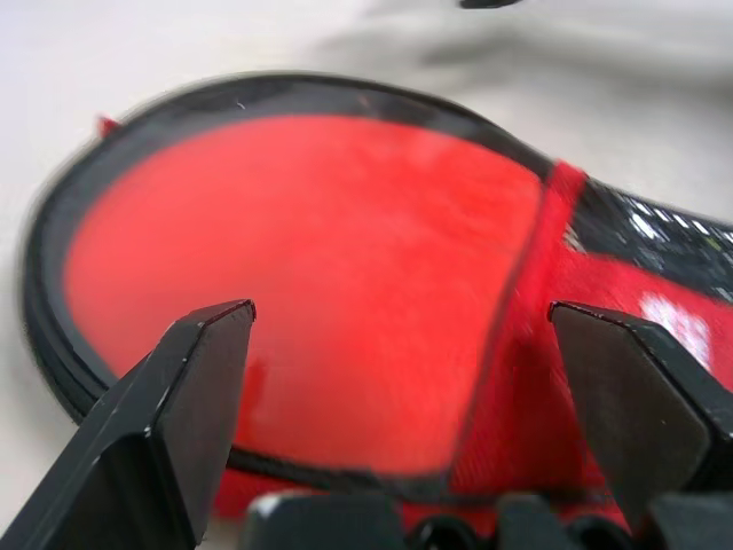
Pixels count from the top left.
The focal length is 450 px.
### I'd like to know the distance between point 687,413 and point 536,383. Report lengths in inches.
1.7

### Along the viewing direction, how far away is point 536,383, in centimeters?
10.7

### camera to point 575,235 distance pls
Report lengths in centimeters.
14.0

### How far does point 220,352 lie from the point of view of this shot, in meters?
0.081

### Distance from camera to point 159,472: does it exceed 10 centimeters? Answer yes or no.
No

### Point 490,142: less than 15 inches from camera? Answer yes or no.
Yes

